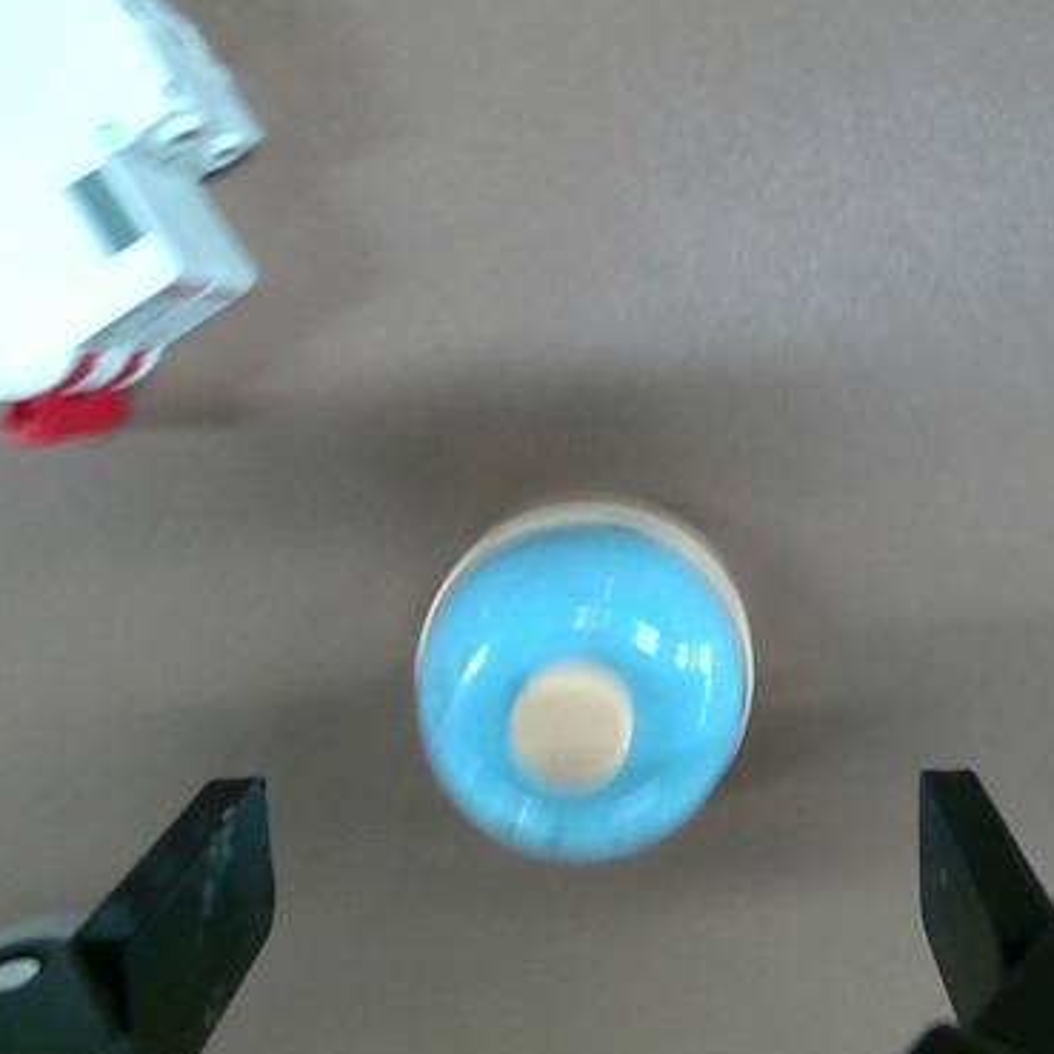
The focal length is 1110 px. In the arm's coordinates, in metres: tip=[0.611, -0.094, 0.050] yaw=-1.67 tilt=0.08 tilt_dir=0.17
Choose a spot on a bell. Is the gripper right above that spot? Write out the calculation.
Bell: pixel (581, 684)
Where the gripper would land: (602, 747)
Offset right in the image: about -0.003 m
Offset up in the image: about 0.011 m
Image right, in the arm's axes = (cos(yaw), sin(yaw)) = (cos(-1.67), sin(-1.67)) = (-0.099, -0.995)
Image up, in the arm's axes = (-sin(yaw), cos(yaw)) = (0.995, -0.099)
Move = offset right * image right + offset up * image up = -0.003 * (-0.099, -0.995) + 0.011 * (0.995, -0.099) = (0.011, 0.002) m
Target = tip + move = (0.611, -0.094) + (0.011, 0.002) = (0.622, -0.092) m
Distance to move = sqrt(0.011^2 + 0.002^2) = 0.011 m
Lined up (within 0.02 m)? 0.011 < 0.02, so yes
